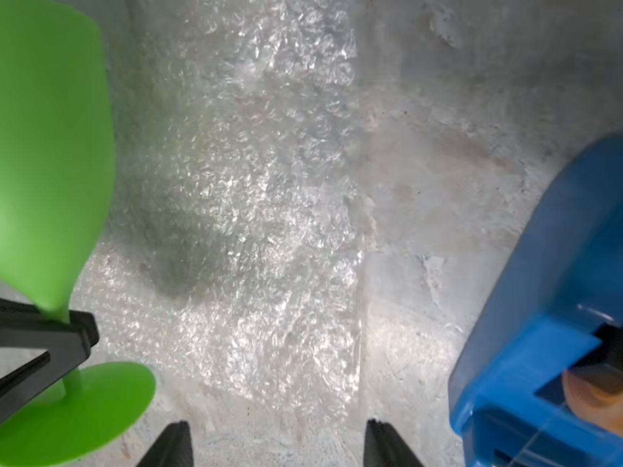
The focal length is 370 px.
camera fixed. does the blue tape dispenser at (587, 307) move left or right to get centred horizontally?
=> Left
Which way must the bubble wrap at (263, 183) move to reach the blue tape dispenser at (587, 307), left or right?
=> Right
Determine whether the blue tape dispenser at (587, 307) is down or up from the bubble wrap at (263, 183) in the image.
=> Down
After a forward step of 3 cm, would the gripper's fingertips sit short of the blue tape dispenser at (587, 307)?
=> No
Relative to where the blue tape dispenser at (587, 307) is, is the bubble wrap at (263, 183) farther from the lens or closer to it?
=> Farther
